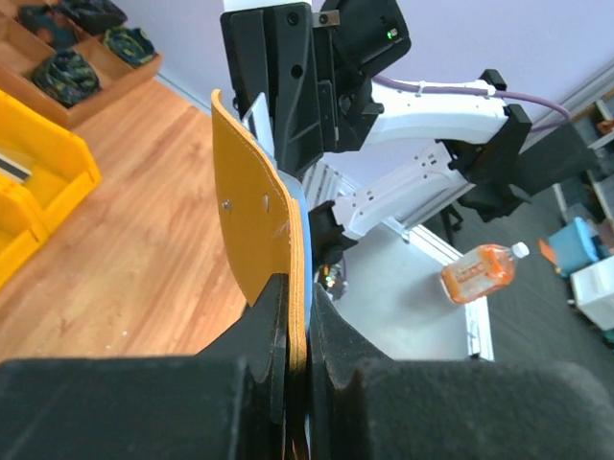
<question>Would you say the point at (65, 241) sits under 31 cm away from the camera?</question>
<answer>No.</answer>
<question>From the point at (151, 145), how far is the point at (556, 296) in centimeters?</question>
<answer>362.6</answer>
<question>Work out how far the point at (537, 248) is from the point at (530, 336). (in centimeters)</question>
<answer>119.8</answer>
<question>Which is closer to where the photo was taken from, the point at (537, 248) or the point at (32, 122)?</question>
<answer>point at (32, 122)</answer>
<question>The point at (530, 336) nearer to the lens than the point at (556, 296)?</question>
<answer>Yes.</answer>
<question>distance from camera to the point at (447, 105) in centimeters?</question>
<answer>45.7</answer>
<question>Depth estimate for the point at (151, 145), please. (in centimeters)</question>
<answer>72.1</answer>
